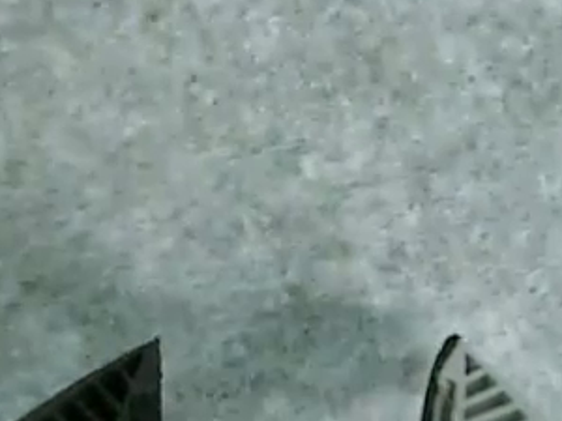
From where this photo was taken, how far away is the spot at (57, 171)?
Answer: ~12.7cm.
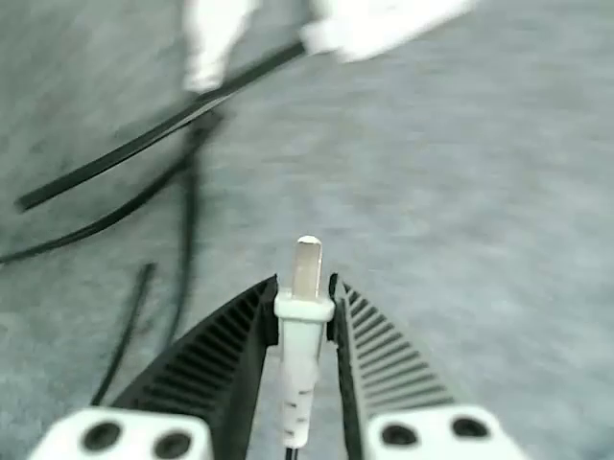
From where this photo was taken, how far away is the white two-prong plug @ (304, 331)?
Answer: ~12.1cm.
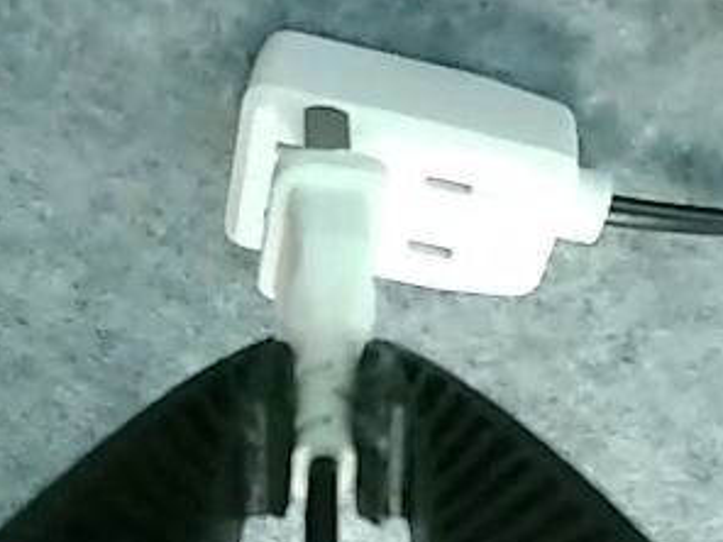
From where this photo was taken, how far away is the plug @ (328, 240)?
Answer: ~13.3cm.
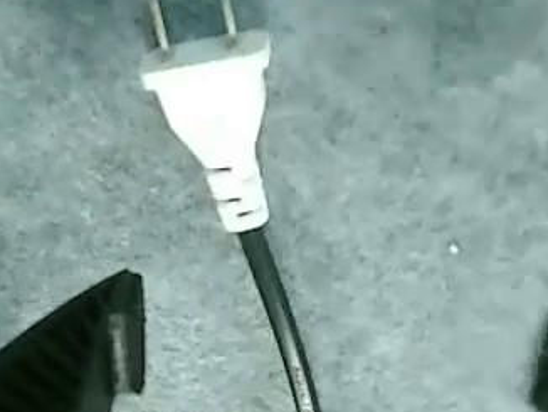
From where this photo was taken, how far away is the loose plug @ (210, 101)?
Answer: ~13.8cm.
